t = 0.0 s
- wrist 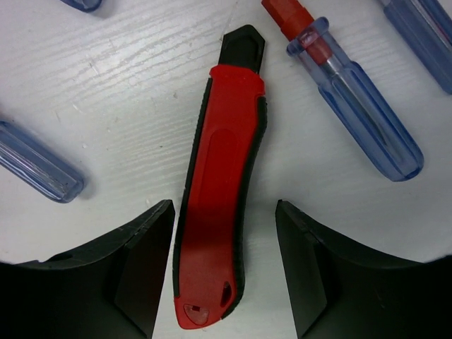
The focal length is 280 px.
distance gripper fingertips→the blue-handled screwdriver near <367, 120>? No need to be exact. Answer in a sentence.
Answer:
Right now, the blue-handled screwdriver near <367, 120> is 8 cm from the gripper tips.
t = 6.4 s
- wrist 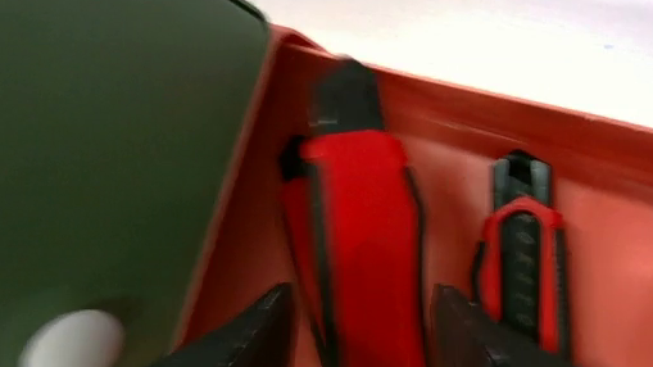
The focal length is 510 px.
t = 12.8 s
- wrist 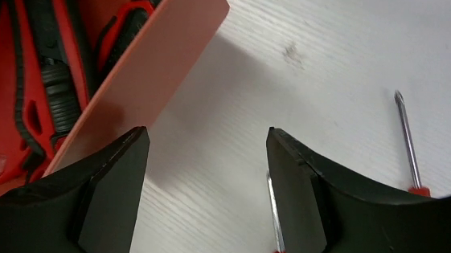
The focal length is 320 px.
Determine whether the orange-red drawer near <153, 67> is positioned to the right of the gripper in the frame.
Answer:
nope
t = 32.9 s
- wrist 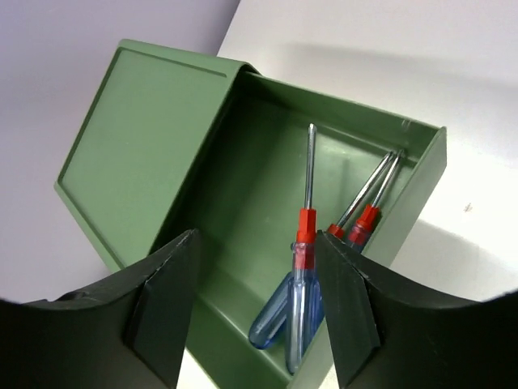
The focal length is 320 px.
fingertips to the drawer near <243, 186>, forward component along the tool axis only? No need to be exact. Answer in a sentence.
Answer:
Projected onto the approach axis, the distance from the fingertips to the drawer near <243, 186> comes to 10 cm.
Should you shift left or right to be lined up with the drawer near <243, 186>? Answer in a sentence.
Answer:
The side of the gripper that the drawer near <243, 186> is on is the left.
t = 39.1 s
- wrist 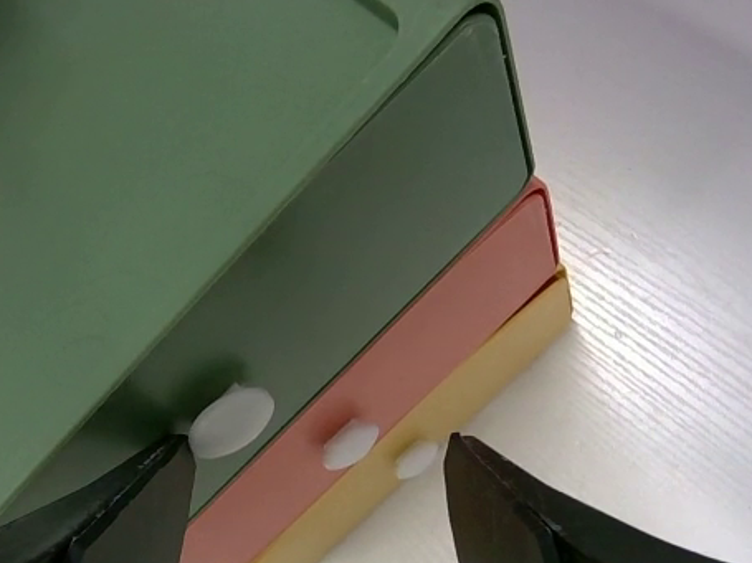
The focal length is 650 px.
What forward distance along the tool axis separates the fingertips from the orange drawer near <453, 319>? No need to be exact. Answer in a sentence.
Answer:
Projected onto the approach axis, the distance from the fingertips to the orange drawer near <453, 319> comes to 6 cm.
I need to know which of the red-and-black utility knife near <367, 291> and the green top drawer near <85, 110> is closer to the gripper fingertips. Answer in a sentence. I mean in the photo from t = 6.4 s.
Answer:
In the comparison of the red-and-black utility knife near <367, 291> and the green top drawer near <85, 110>, the gripper's nearest is the red-and-black utility knife.
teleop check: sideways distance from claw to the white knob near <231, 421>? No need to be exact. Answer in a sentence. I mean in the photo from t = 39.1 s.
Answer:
The lateral offset of the white knob near <231, 421> from the gripper fingertips is 2 cm to the left.
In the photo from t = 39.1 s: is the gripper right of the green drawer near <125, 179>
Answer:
yep
